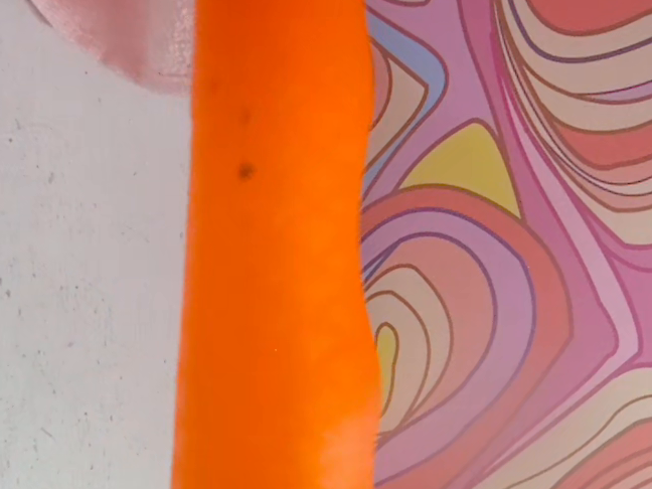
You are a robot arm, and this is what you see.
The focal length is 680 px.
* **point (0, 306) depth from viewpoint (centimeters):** 19.2
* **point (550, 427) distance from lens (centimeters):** 66.5
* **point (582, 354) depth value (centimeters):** 66.0
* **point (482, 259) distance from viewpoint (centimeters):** 68.1
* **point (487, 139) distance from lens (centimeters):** 68.2
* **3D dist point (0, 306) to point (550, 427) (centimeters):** 58.5
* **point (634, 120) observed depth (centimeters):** 65.6
